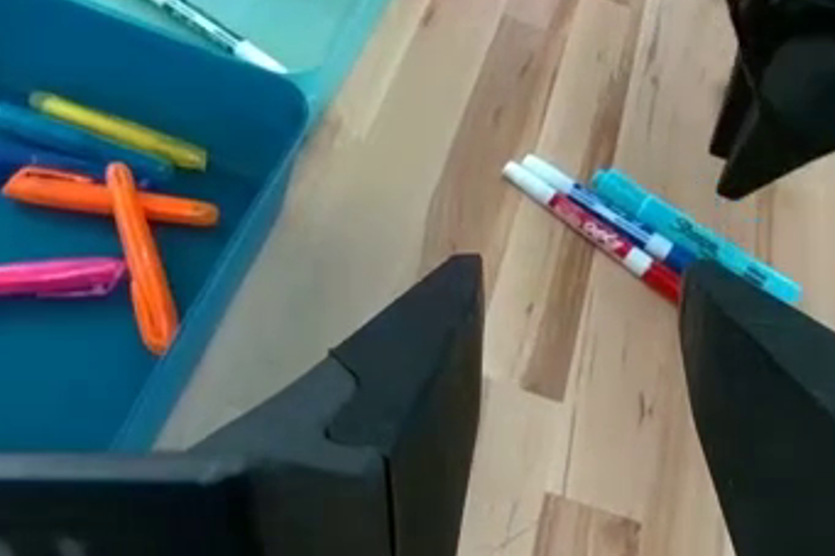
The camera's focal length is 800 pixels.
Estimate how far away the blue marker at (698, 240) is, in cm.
41.2
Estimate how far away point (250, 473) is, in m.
0.034
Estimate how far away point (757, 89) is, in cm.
31.8
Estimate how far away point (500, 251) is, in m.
0.396
